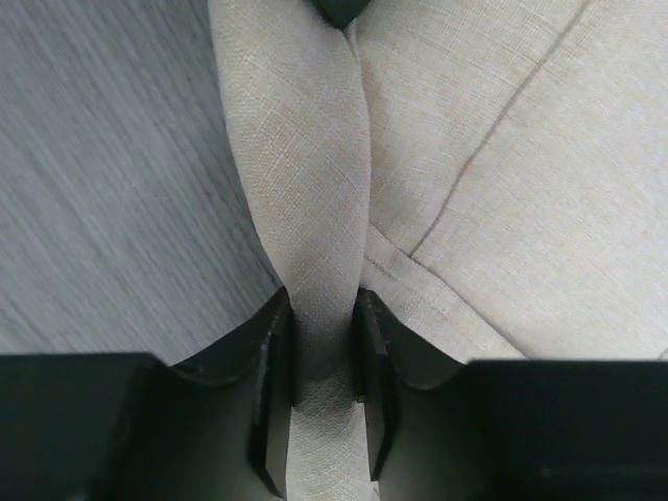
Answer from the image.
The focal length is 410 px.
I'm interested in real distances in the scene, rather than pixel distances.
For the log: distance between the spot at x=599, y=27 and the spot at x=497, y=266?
roughly 9.0 cm

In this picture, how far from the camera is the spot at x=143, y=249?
roughly 13.6 cm

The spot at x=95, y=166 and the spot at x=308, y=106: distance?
roughly 6.9 cm

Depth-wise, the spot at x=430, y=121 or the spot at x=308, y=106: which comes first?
the spot at x=308, y=106

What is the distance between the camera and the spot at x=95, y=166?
roughly 12.5 cm

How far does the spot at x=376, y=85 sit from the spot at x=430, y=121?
roughly 2.3 cm

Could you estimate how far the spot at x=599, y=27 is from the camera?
roughly 13.9 cm

